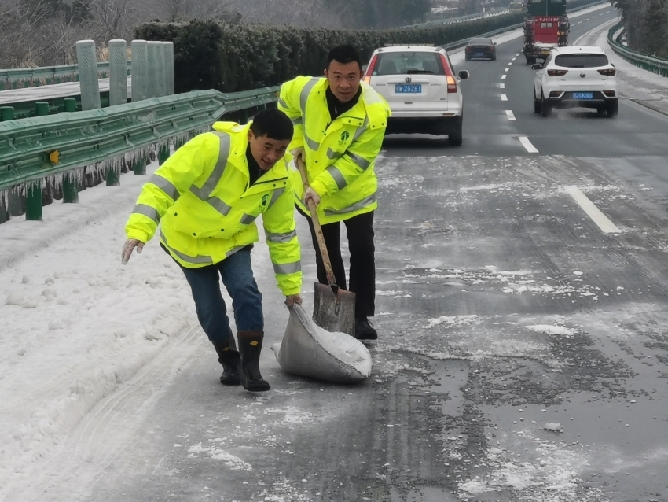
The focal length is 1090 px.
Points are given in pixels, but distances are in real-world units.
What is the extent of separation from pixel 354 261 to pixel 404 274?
5.69 ft

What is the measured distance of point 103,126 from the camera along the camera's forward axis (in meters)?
10.9

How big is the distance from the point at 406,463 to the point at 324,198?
221 cm

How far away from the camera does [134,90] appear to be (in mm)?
14539

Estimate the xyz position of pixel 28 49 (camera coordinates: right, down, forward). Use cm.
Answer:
(-962, -635, 3425)

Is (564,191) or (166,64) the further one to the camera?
(166,64)

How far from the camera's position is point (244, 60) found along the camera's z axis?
21.5m

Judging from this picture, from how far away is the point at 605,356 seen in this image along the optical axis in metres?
5.68

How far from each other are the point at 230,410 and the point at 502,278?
3.35 meters

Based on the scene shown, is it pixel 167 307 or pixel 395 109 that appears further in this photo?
pixel 395 109

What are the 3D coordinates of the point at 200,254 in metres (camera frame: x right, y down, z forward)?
(-0.62, 0.02, 5.04)

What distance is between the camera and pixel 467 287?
7.50 metres

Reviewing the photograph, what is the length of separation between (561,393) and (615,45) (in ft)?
201

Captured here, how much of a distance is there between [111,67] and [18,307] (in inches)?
300

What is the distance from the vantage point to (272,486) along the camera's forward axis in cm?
394

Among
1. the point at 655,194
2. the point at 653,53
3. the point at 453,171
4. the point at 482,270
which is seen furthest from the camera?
the point at 653,53

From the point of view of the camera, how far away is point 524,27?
56.6 metres

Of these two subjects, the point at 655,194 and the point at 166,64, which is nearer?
the point at 655,194

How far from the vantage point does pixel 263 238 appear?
9922 millimetres

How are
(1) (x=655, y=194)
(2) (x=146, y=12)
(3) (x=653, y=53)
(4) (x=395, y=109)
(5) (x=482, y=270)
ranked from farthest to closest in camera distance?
(2) (x=146, y=12) → (3) (x=653, y=53) → (4) (x=395, y=109) → (1) (x=655, y=194) → (5) (x=482, y=270)

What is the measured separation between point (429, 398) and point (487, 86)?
32380 millimetres

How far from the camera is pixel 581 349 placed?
5844mm

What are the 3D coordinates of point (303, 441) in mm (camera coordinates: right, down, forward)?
(-124, 781, 4453)
